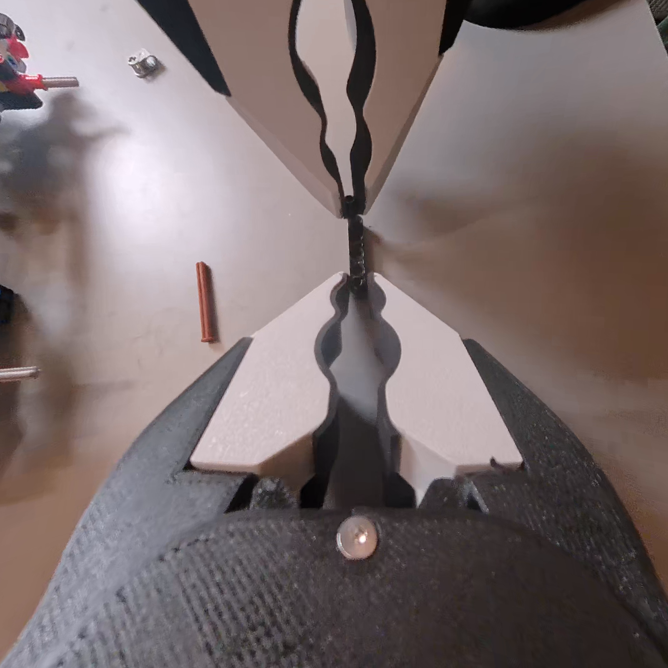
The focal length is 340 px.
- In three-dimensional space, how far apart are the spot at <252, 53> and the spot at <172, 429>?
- Estimated: 9 centimeters.
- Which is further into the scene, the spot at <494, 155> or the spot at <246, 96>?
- Farther: the spot at <494, 155>
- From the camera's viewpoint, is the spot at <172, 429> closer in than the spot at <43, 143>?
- Yes
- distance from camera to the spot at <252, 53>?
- The spot at <252, 53> sits about 8 centimeters away.
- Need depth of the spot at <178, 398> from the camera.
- Maybe 8 centimeters.
